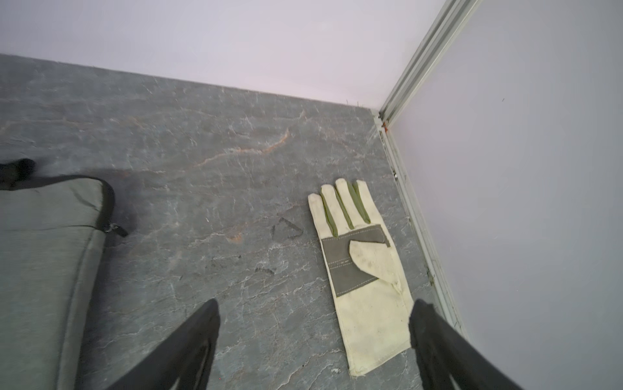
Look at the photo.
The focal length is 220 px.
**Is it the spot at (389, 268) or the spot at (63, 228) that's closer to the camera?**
The spot at (63, 228)

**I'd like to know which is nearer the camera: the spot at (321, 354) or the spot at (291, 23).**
The spot at (321, 354)

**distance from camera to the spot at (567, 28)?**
27.4 centimeters

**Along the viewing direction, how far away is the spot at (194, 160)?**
37.6 centimeters

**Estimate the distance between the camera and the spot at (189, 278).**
28.6 centimeters

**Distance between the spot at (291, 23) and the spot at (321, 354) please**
52.0 centimeters

